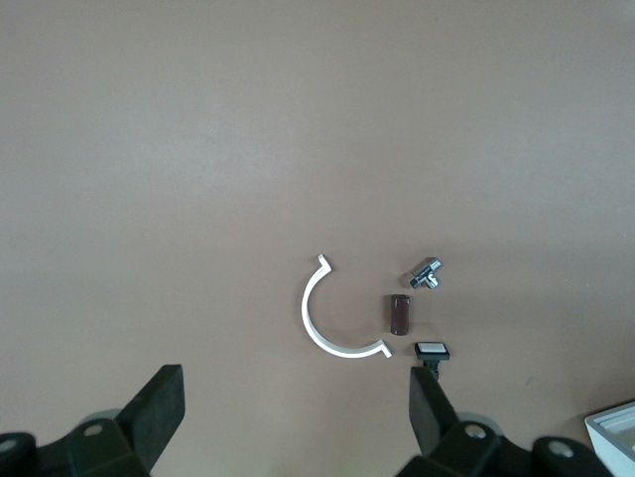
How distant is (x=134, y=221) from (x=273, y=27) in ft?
1.257

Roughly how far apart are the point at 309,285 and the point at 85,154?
0.426 meters

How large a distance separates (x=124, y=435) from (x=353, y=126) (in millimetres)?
557

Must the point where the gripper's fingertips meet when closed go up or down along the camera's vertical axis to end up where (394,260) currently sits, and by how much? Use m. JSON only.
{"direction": "up", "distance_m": 0.033}

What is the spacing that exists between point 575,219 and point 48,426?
978mm

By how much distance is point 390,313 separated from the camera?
2.102ft

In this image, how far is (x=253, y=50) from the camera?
1.958 ft

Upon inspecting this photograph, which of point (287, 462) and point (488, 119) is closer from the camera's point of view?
point (488, 119)

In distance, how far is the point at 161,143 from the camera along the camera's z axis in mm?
620

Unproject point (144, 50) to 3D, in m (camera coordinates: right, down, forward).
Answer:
(-0.279, -0.304, 0.603)

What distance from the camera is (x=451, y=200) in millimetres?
614

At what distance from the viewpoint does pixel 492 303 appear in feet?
2.070

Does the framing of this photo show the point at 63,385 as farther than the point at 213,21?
Yes

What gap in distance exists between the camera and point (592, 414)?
0.646m

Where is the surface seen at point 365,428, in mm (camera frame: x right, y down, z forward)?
(78, 324, 667)

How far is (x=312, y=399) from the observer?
0.665 m

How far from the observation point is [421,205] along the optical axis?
2.022 feet

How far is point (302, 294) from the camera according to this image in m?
0.642

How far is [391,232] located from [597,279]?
345mm

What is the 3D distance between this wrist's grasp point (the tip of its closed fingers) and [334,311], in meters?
0.484

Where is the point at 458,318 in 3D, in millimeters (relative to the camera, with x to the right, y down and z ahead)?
(229, 125, 636)

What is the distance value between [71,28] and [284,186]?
1.367 feet

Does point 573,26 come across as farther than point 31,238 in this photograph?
No

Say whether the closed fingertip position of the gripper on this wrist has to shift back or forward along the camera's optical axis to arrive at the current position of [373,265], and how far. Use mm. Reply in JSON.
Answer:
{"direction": "forward", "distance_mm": 467}

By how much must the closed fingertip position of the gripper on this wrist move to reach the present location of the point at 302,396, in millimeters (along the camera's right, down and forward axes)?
(-22, 203, 500)
